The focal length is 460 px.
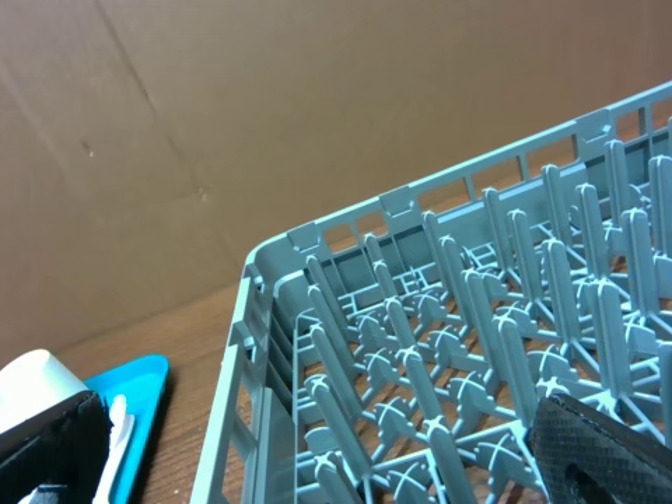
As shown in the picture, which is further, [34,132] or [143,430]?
[34,132]

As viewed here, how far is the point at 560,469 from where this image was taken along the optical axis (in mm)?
88

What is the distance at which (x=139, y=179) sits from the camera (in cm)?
57.8

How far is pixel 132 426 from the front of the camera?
41.5 cm

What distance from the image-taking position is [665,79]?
0.582 meters

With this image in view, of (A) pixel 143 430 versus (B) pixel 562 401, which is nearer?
(B) pixel 562 401

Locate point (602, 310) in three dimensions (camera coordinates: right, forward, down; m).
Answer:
(0.145, 0.250, 0.031)

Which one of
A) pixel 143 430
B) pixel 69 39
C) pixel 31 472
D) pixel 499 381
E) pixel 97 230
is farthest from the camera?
pixel 97 230

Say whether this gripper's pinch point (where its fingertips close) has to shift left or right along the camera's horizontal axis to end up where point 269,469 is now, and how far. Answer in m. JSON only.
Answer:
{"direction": "left", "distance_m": 0.036}

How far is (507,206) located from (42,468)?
0.412 m

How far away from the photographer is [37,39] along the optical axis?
0.500 metres

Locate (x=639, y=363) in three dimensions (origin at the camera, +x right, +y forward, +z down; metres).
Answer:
(0.182, 0.277, 0.067)

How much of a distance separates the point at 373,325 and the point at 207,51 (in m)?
0.372

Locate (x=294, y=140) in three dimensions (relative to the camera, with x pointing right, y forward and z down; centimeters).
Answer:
(-5.2, 57.3, -14.1)

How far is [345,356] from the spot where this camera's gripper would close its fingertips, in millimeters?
286

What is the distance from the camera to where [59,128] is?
1.779 feet

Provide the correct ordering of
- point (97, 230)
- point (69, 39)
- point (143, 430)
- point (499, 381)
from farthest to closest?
point (97, 230) → point (69, 39) → point (143, 430) → point (499, 381)

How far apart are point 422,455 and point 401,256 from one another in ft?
0.774

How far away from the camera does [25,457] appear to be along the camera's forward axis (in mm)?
68

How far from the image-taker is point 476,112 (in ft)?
1.897

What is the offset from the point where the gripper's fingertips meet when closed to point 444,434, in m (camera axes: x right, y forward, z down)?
(0.045, 0.079, 0.035)

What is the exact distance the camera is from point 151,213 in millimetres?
599

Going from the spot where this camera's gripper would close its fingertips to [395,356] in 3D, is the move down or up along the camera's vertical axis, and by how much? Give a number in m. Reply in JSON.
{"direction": "down", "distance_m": 0.048}

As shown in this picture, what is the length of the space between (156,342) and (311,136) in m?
0.332

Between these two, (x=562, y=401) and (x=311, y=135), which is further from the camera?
(x=311, y=135)

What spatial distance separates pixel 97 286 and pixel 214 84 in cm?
33.4

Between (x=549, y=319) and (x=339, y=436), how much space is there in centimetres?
19.7
